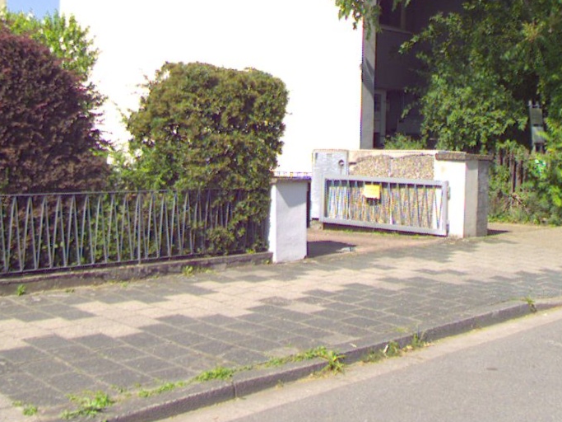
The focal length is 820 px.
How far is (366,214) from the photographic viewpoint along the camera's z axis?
1394 cm

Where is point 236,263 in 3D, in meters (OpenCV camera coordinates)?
(-0.53, 0.57, 9.33)

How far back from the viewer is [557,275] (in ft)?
33.8

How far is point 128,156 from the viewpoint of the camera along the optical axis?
8.65m

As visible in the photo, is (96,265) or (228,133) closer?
(96,265)

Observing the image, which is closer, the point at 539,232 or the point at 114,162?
the point at 114,162

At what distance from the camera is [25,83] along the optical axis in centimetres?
772

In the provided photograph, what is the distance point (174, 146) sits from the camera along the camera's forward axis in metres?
8.94

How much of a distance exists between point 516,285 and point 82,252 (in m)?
4.61

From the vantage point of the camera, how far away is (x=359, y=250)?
35.3 feet

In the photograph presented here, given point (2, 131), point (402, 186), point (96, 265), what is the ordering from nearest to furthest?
point (2, 131), point (96, 265), point (402, 186)

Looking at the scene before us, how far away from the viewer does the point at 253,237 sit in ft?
31.8

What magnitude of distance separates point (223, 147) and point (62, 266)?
2.33m

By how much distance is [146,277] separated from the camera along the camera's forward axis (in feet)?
27.4

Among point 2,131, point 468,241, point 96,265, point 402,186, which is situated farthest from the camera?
point 402,186

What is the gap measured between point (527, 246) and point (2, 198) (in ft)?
25.4

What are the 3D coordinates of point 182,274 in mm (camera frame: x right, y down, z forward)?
(-1045, 639, 8545)

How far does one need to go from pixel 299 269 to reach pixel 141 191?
6.66ft

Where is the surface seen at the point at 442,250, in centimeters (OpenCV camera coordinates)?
(212, 49, 1134)

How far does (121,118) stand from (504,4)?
1416 cm

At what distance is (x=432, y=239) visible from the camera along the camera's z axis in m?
12.3

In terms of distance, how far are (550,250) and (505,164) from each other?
4.50 m

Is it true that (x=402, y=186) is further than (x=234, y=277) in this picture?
Yes
